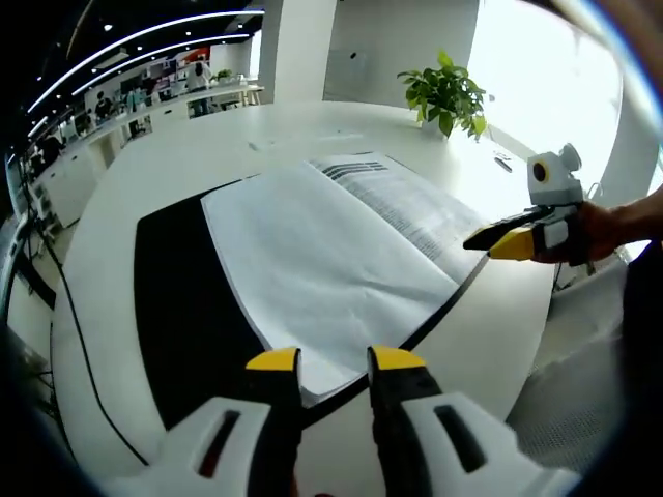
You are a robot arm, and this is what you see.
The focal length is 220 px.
What's the length of the vector from the spot at pixel (x=509, y=273) to the spot at pixel (x=362, y=227) (millimeters)? roughly 227 millimetres
depth of the spot at pixel (x=164, y=195)
Give it in millimeters. roughly 272 millimetres
From the camera, how far is the spot at pixel (x=295, y=269) (millimeters)? roughly 202 millimetres
How much distance lies between the spot at pixel (x=164, y=195) and the spot at pixel (x=295, y=269), point to point (millimeters)? roughly 276 millimetres
How far is the spot at pixel (x=362, y=227) from where the picture was taken (millimeters)? roughly 250 millimetres
Quick one: depth of the spot at pixel (x=486, y=321) (millimeters)? roughly 183 millimetres
Which is more close to camera, the spot at pixel (x=509, y=273) or the spot at pixel (x=305, y=381)? the spot at pixel (x=305, y=381)
How far into the scene is the spot at pixel (x=395, y=264), counting from the camera (millimeters)? roughly 216 millimetres
